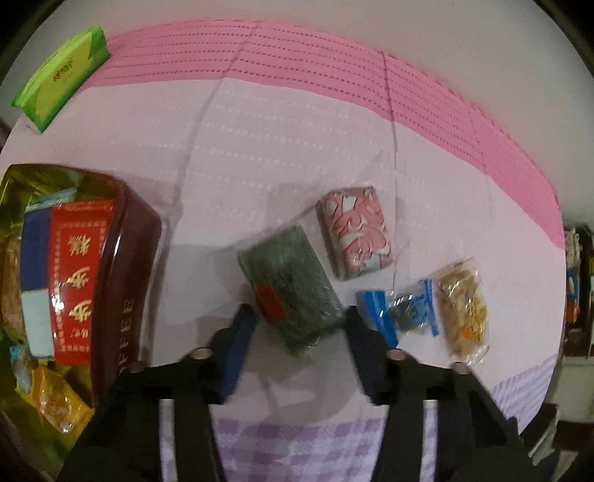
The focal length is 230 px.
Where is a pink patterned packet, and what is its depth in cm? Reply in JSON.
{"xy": [354, 232], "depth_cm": 11.9}
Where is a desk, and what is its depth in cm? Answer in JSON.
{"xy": [282, 155], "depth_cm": 14.3}
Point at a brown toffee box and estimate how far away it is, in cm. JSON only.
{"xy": [126, 281], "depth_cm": 8.8}
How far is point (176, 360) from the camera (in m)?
0.11
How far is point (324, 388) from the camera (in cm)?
12.3
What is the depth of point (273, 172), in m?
0.14
